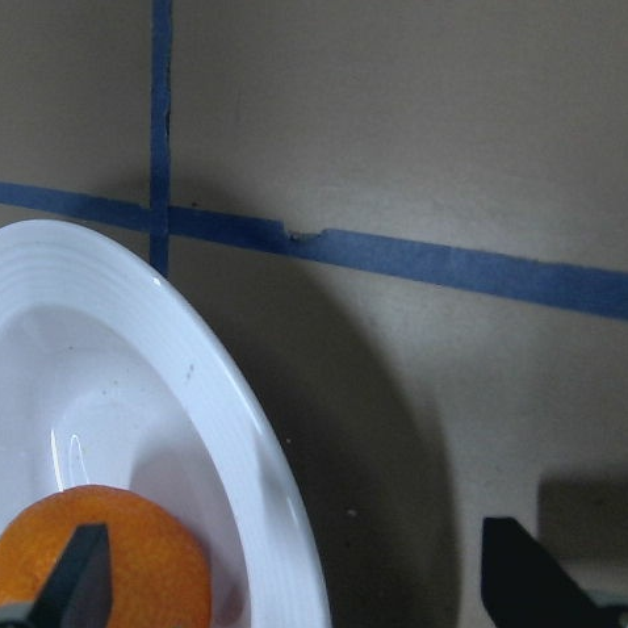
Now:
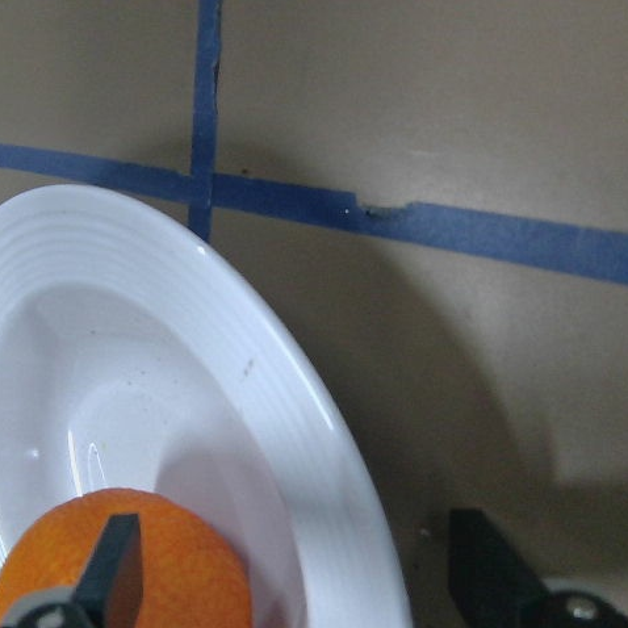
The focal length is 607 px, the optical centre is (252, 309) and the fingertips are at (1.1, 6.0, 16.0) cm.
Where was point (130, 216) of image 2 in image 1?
[95, 248]
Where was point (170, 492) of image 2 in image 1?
[142, 487]
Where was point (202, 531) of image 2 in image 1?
[164, 520]
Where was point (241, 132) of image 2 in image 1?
[189, 169]
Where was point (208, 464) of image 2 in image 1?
[173, 462]
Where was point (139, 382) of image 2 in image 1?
[113, 392]
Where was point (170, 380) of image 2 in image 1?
[138, 389]
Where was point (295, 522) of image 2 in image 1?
[237, 515]
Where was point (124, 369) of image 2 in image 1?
[99, 380]
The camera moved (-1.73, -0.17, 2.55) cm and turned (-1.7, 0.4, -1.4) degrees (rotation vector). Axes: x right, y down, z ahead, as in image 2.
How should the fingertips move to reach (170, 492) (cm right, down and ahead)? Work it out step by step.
Match in image 1: (142, 487)
Lens distortion: small
With the camera's turn undone = (142, 487) rotated by (1.7, -0.4, 1.4) degrees = (134, 465)
Parallax in x = 134 - 170 = -36 px
Pixels from centre = 134 - 252 = -118 px
Depth = (focal length × move right - pixels from centre × move ahead) / parallax = (607 × (-1.73) - (-118) × 2.55) / (-36) = (-1050.11 - (-300.9)) / (-36) = -749.21 / (-36) = 20.8 cm
Right of the camera = (x - centre x) × depth / focal length = (170 - 252) × 20.8 / 607 = -2.8 cm
Down from the camera = (y - centre y) × depth / focal length = (492 - 309) × 20.8 / 607 = 6.3 cm
From the fingertips = (right, down, depth) - fingertips = (-2.8, 6.3, 20.8) - (1.1, 6.0, 16.0) = (-3.9, 0.3, 4.8) cm
Would closing now pinch that exact spot? no
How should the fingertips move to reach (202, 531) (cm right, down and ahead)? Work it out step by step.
Match in image 1: (164, 520)
Lens distortion: small
With the camera's turn undone = (164, 520) rotated by (1.7, -0.4, 1.4) degrees = (156, 498)
Parallax in x = 156 - 202 = -46 px
Pixels from centre = 156 - 252 = -96 px
Depth = (focal length × move right - pixels from centre × move ahead) / parallax = (607 × (-1.73) - (-96) × 2.55) / (-46) = (-1050.11 - (-244.8)) / (-46) = -805.31 / (-46) = 17.5 cm
Right of the camera = (x - centre x) × depth / focal length = (202 - 252) × 17.5 / 607 = -1.4 cm
Down from the camera = (y - centre y) × depth / focal length = (531 - 309) × 17.5 / 607 = 6.4 cm
From the fingertips = (right, down, depth) - fingertips = (-1.4, 6.4, 17.5) - (1.1, 6.0, 16.0) = (-2.5, 0.4, 1.5) cm
Would closing now pinch that exact spot? no
